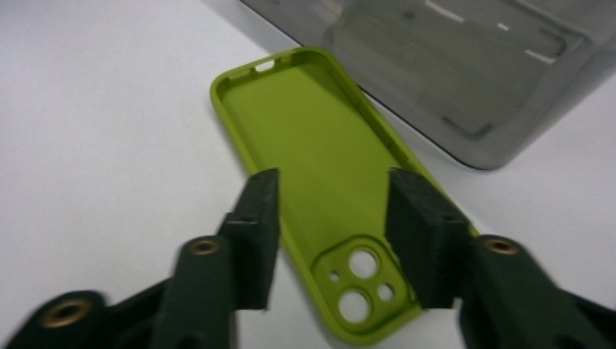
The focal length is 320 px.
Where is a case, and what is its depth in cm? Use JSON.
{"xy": [313, 131], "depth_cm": 17.3}
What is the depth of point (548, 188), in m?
0.162
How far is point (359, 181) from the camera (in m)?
0.158
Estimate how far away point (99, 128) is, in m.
0.169
